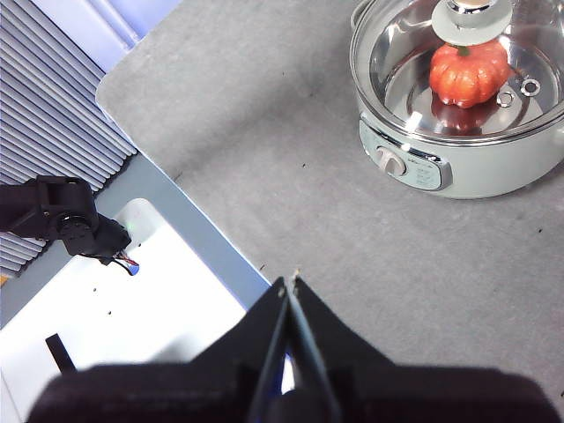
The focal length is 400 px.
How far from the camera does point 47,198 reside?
445 mm

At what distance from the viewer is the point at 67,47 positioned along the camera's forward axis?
1.307 m

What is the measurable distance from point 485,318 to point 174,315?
1.252 feet

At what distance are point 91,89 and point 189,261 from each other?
115.3cm

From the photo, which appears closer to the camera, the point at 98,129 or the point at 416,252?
the point at 416,252

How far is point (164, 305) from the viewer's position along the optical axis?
55.0cm

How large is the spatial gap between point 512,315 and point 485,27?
287mm

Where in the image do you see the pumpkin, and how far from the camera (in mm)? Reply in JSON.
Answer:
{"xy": [469, 72], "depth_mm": 426}

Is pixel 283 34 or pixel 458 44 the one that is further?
pixel 283 34

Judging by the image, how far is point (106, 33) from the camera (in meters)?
1.337

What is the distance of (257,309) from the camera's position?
103 mm

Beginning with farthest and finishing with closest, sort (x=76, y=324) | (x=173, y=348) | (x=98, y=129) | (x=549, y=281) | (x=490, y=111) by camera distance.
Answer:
(x=98, y=129)
(x=76, y=324)
(x=173, y=348)
(x=490, y=111)
(x=549, y=281)

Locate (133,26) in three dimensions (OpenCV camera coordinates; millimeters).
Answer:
(-526, -621, 1351)

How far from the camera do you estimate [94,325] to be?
0.568 metres

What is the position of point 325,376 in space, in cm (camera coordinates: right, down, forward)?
(0.7, 3.1, 7.5)

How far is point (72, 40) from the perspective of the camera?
1.305 meters

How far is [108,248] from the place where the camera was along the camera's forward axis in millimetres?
576

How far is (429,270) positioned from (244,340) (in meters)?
0.414
